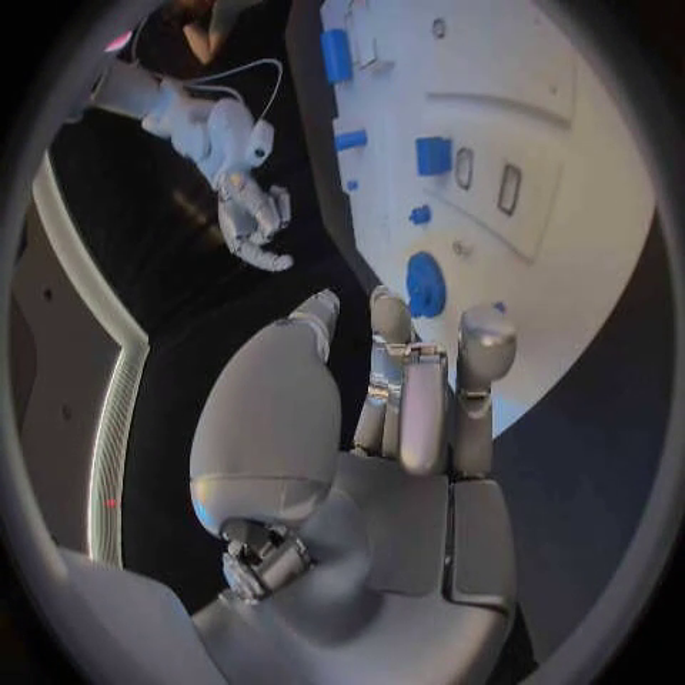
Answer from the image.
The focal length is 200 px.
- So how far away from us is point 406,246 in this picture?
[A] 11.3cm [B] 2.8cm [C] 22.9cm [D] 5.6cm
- C
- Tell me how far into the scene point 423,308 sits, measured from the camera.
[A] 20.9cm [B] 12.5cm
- A
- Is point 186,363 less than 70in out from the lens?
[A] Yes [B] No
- A
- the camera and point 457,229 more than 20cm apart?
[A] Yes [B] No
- B
